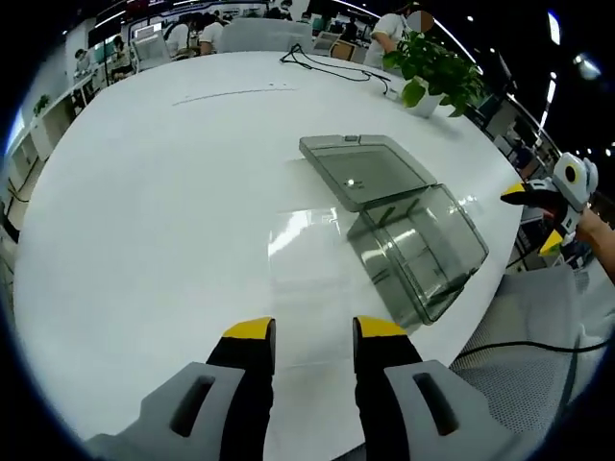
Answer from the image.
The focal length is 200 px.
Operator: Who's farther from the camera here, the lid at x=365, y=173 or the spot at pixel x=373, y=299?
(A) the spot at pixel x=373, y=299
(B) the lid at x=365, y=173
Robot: B
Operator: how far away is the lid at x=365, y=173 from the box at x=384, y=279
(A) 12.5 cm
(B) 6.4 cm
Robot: A
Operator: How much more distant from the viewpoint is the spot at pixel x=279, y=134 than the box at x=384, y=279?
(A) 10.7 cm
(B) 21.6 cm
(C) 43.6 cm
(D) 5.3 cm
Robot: A
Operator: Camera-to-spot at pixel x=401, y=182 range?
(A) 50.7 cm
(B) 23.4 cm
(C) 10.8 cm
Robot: B
